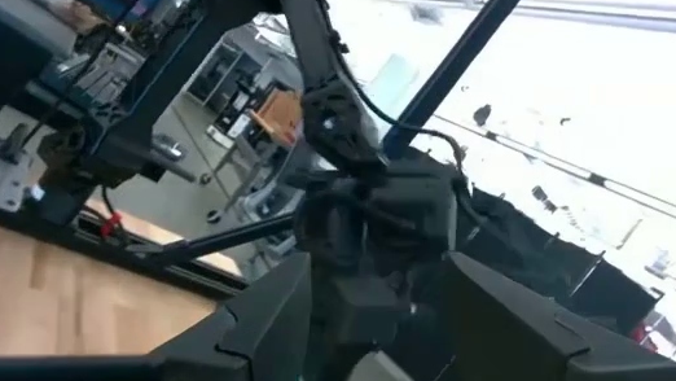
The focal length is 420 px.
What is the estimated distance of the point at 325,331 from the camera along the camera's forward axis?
0.335 m

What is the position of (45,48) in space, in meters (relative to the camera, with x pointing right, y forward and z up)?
(-0.529, 0.760, 0.257)

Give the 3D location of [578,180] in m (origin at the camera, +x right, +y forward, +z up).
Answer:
(2.243, 3.880, 0.090)

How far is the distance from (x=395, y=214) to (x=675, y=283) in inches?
163.89

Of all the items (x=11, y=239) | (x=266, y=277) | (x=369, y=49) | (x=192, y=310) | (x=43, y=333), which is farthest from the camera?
(x=369, y=49)

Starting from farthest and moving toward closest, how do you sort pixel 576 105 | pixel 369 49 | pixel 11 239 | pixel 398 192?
pixel 369 49
pixel 576 105
pixel 11 239
pixel 398 192

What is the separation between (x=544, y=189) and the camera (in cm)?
405.8

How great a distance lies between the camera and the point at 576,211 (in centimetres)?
389.8

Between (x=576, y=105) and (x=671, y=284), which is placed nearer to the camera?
(x=671, y=284)

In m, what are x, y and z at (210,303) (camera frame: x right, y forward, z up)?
(-0.192, 0.630, -0.171)

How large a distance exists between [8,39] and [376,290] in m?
0.807

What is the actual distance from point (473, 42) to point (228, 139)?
3.983 meters

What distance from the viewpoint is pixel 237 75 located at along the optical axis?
14.884ft

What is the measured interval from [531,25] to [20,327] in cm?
456.1

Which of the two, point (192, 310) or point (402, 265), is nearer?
point (402, 265)

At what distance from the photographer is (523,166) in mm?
4213

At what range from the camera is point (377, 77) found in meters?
4.520

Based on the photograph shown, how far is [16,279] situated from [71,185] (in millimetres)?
129

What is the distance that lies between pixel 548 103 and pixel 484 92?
72.7 centimetres

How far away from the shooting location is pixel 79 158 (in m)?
0.479

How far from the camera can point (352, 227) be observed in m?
0.352

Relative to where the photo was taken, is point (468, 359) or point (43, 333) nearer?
point (468, 359)

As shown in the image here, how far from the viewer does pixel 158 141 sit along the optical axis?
3.217 feet
